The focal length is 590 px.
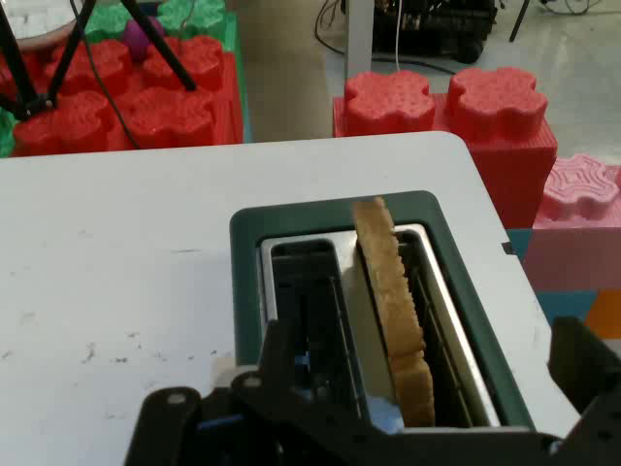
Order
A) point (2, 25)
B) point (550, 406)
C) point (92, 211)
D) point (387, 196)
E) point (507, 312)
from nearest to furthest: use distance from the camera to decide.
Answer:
point (387, 196), point (550, 406), point (507, 312), point (92, 211), point (2, 25)

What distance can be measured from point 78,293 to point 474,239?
35.9cm

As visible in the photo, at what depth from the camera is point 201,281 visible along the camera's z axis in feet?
1.708

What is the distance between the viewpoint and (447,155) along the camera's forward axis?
63.8 cm

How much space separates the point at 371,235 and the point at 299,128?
1.597 m

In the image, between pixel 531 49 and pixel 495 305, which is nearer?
pixel 495 305

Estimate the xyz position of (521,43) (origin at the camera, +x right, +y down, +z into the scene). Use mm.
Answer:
(784, -706, 2210)

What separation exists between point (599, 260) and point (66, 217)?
2.647 feet

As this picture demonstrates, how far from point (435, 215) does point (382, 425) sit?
135mm

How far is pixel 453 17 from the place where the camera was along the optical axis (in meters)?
2.085

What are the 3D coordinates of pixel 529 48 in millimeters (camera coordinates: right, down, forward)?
(803, -680, 2183)

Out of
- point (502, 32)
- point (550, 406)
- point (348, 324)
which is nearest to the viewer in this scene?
point (348, 324)

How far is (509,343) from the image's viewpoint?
462 mm

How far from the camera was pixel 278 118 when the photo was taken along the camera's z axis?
6.097 feet

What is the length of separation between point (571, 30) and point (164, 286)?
7.344 feet

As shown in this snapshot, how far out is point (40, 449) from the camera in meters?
0.413

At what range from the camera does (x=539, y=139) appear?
80.7cm

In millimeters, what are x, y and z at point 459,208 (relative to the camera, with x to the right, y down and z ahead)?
(145, -24, 576)

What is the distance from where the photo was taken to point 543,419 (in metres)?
0.415

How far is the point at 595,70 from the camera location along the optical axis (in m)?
2.054

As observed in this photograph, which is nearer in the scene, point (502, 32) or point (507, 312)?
point (507, 312)

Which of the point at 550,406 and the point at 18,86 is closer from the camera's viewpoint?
the point at 550,406

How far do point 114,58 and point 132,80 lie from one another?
0.144ft
